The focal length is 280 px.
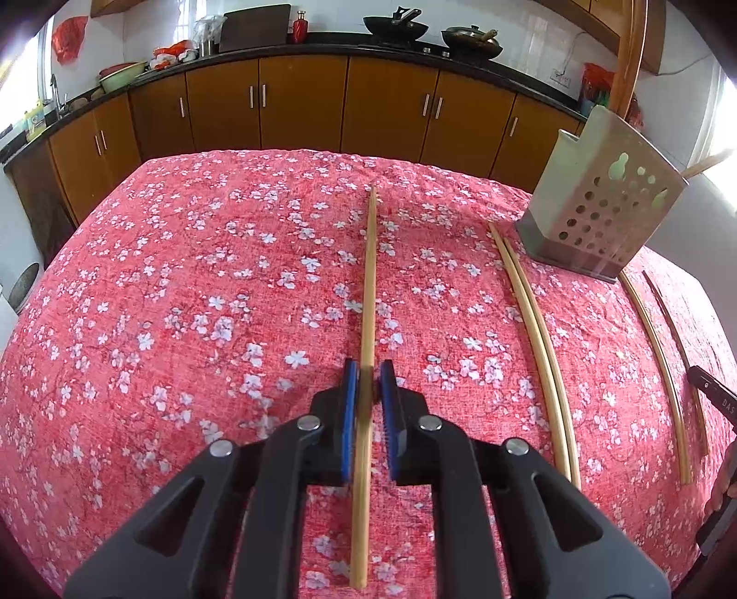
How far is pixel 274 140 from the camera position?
1101mm

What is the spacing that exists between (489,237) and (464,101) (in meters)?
1.144

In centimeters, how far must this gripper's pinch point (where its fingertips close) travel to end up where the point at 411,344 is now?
2.8

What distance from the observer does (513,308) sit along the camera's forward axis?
0.556ft

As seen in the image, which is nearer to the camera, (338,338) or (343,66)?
(338,338)

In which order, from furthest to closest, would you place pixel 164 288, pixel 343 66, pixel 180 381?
pixel 343 66, pixel 164 288, pixel 180 381

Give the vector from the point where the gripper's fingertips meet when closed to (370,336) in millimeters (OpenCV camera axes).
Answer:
(2, -17, 9)

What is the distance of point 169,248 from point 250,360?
0.383 ft

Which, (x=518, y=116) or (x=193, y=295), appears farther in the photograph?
(x=518, y=116)

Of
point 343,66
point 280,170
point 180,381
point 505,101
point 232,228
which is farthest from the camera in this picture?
point 505,101

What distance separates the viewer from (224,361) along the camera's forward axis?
12.3 centimetres

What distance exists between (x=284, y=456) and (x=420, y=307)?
0.116 m

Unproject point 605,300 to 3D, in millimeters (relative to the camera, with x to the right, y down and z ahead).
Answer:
(220, -1, 193)

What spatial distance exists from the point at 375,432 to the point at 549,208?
20.5 cm

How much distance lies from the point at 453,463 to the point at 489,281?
0.147 metres

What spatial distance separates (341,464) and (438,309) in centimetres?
11.2

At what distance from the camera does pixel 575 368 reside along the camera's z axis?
0.472 ft

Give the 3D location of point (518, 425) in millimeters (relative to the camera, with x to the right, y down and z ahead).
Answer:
(76, 63, 119)

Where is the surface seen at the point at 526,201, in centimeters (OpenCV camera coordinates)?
(18.2, -11.4, 27.4)

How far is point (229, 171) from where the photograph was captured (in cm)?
23.7

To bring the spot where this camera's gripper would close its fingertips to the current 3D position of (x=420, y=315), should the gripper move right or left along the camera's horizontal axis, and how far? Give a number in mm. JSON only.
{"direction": "right", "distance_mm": 30}

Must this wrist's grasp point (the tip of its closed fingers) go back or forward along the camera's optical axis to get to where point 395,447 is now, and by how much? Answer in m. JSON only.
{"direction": "back", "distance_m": 0.059}

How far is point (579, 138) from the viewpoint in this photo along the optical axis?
13.3 cm

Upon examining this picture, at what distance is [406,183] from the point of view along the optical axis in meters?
0.250

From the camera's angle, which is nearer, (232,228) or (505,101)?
(232,228)

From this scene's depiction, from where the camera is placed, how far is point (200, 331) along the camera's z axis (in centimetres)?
13.1

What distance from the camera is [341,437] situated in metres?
0.073
